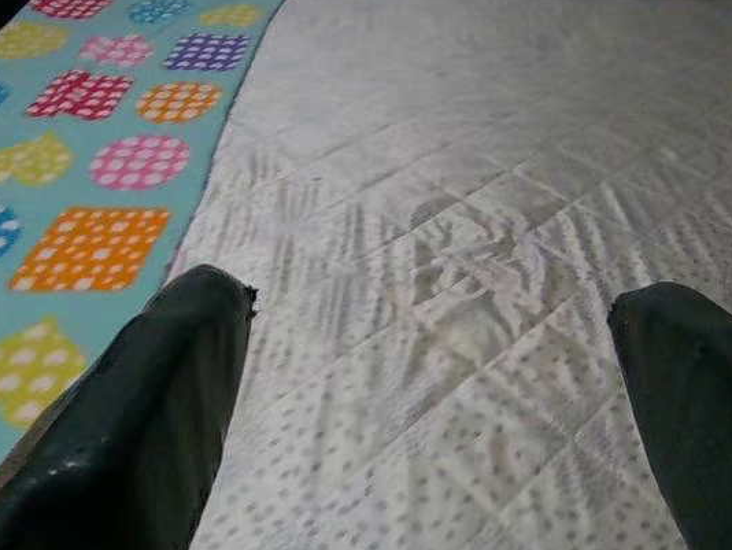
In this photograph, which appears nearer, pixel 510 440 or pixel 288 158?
pixel 510 440

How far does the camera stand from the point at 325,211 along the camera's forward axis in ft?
2.175

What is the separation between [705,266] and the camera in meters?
0.600

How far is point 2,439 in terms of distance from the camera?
1.478 feet

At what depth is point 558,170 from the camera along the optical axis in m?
0.729

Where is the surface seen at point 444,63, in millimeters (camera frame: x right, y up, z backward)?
(136, 361, -953)

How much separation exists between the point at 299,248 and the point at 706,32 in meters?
0.982

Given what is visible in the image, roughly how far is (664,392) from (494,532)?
360 millimetres

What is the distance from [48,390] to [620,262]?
0.572m

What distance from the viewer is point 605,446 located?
1.465ft

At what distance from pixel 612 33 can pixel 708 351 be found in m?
1.179

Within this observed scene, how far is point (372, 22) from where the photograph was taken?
1.074 m

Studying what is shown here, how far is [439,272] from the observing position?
0.590 metres

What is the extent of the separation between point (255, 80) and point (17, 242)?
1.443 feet

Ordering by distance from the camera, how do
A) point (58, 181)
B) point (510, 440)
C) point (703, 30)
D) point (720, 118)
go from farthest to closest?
point (703, 30)
point (720, 118)
point (58, 181)
point (510, 440)

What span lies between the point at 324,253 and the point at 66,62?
0.616m

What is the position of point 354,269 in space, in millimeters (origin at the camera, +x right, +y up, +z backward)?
(-12, 5, -592)

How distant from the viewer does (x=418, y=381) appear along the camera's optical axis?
492 millimetres

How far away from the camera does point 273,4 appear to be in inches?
43.61

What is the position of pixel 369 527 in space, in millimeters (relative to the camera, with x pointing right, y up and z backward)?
(3, -182, -403)

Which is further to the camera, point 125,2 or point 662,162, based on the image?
point 125,2

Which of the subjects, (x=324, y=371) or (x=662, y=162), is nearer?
(x=324, y=371)

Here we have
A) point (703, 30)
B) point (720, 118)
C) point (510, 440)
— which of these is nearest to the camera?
point (510, 440)
